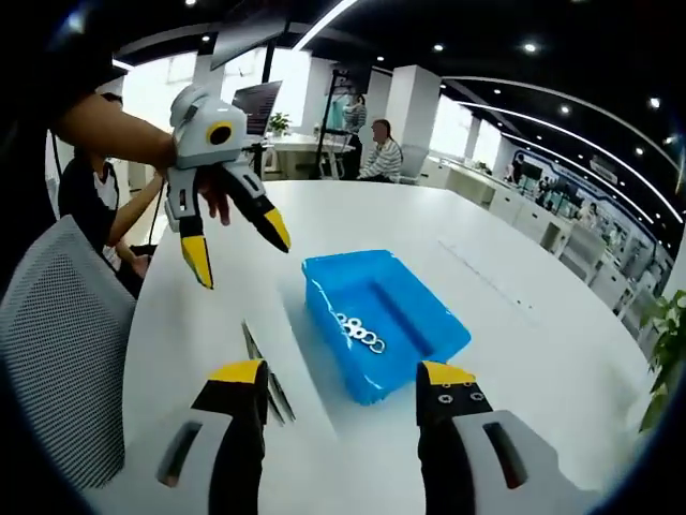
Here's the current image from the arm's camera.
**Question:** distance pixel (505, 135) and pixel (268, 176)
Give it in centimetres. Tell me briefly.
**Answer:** The distance of pixel (505, 135) from pixel (268, 176) is about 630.5 cm.

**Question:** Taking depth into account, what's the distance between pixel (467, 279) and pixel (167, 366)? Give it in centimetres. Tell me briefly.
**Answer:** Pixel (167, 366) lies at a distance from pixel (467, 279) of about 46.4 cm.

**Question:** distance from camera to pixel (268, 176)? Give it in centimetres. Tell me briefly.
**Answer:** The z-distance from the camera to pixel (268, 176) is 306.2 cm.

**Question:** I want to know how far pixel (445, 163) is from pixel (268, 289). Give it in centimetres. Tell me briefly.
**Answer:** Going straight from pixel (445, 163) to pixel (268, 289) covers 330.9 cm.

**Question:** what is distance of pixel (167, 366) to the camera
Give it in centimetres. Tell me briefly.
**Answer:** The camera is separated from pixel (167, 366) by 15.6 cm.

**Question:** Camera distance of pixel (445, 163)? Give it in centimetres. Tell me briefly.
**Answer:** Pixel (445, 163) sits 281.7 cm from the camera.

